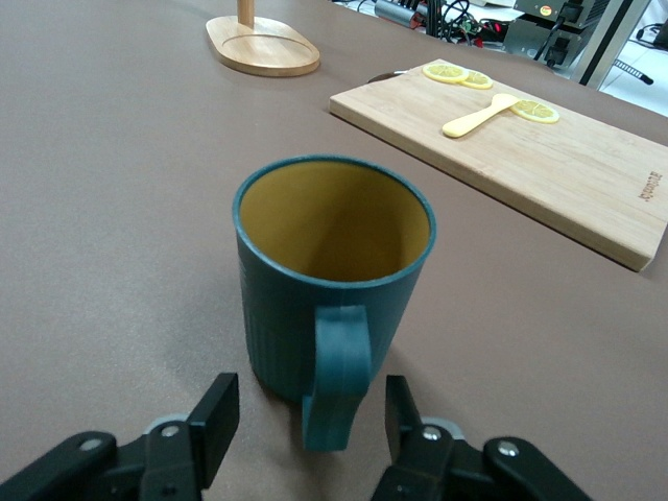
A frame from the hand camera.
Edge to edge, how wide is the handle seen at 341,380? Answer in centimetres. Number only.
2
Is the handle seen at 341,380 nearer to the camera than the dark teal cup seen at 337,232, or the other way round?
handle
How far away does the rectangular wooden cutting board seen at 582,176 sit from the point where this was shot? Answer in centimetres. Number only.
38
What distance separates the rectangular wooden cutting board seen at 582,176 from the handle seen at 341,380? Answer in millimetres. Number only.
355
